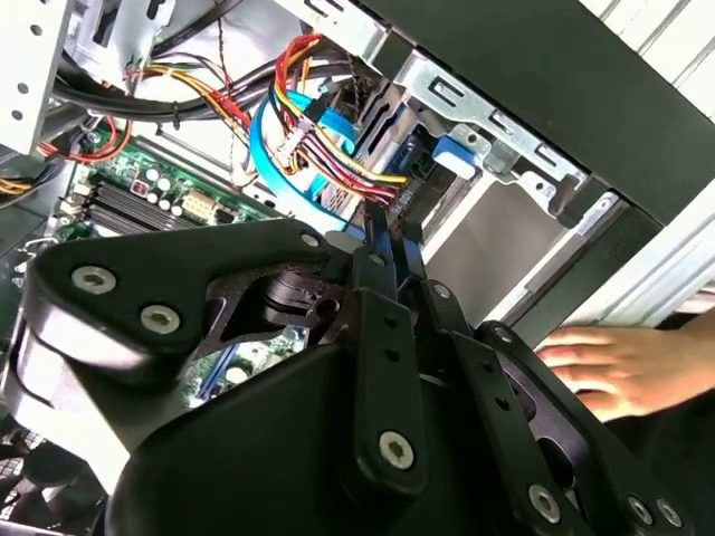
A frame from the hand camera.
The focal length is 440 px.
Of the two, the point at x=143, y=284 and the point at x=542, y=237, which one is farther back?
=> the point at x=542, y=237
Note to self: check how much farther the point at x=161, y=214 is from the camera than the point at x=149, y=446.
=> 26cm
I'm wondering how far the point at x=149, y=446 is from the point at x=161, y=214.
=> 29cm
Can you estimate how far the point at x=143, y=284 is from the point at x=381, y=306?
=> 5cm
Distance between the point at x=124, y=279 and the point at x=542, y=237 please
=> 18cm
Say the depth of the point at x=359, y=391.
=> 7cm
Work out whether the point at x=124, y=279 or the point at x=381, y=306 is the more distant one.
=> the point at x=381, y=306
